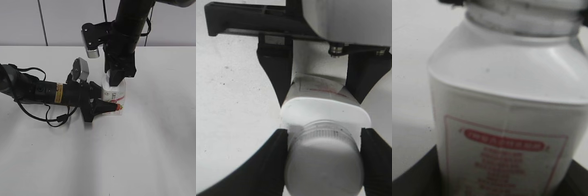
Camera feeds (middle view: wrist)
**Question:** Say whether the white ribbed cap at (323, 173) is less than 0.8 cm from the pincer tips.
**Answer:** no

